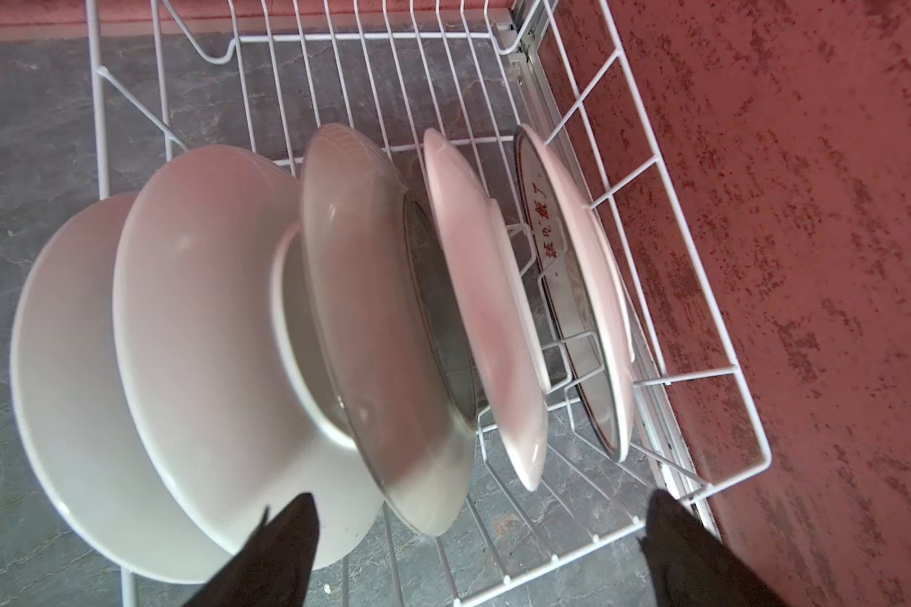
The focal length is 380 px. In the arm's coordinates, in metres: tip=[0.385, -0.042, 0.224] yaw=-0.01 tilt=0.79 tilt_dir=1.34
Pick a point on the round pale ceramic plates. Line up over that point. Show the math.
Round pale ceramic plates: pixel (221, 321)
Where the gripper would land: (437, 480)
Offset right in the picture ≈ -0.082 m
Offset up in the picture ≈ 0.054 m
Picture right, in the arm's axes = (cos(yaw), sin(yaw)) = (cos(-0.01), sin(-0.01)) = (1.000, -0.010)
Picture up, in the arm's axes = (-sin(yaw), cos(yaw)) = (0.010, 1.000)
Move = offset right × picture right + offset up × picture up = -0.082 × (1.000, -0.010) + 0.054 × (0.010, 1.000) = (-0.081, 0.055) m
Target = tip + move = (0.385, -0.042) + (-0.081, 0.055) = (0.304, 0.013) m
Distance to move = √((-0.081)² + 0.055²) = 0.098 m
Lined up before moving (within 0.02 m)? 0.098 ≥ 0.02, so no
